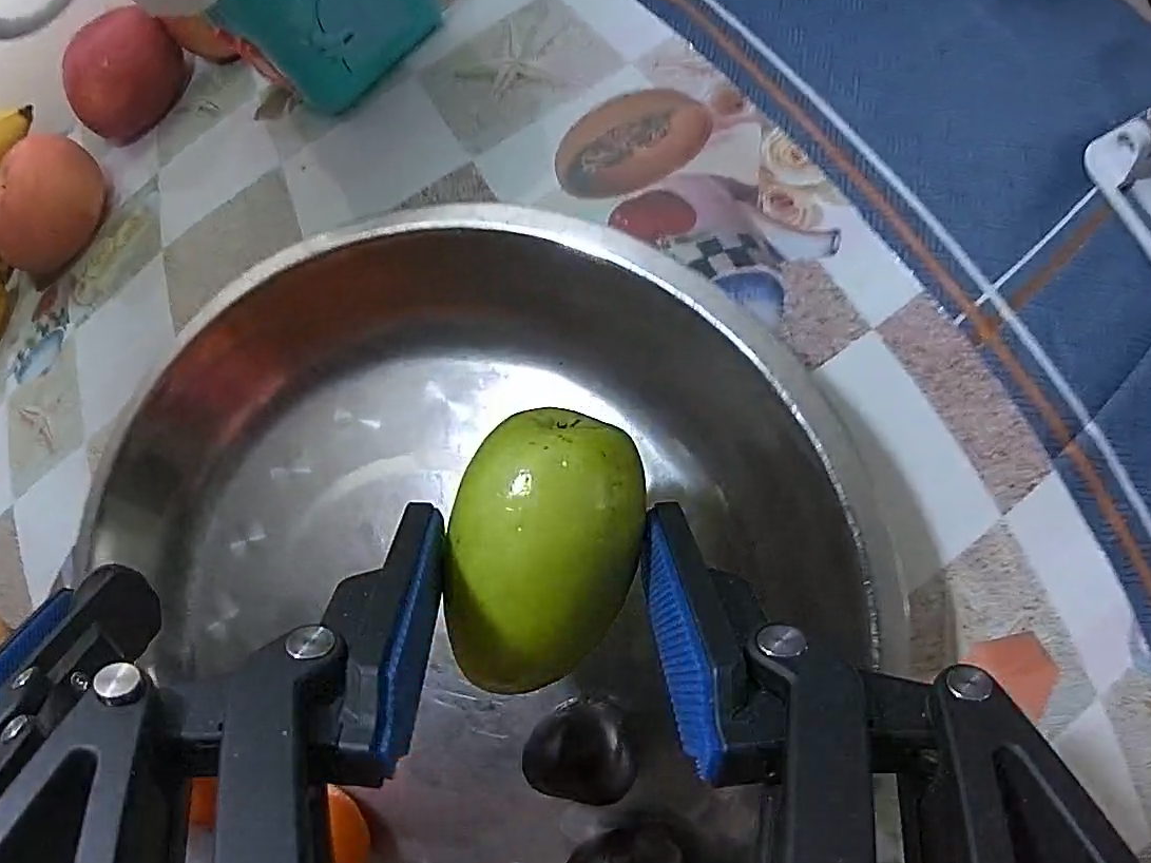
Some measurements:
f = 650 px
From this photo, how wide is the green fruit near <548, 517>?
a: 3.4 cm b: 7.3 cm
=> a
What's farther from the viewpoint: the green fruit near <548, 517> or the steel bowl?
a: the green fruit b: the steel bowl
=> b
Measure how far the steel bowl near <337, 388> and the green fruit near <548, 517> are from each other.
a: 23.8 cm b: 11.0 cm
=> b
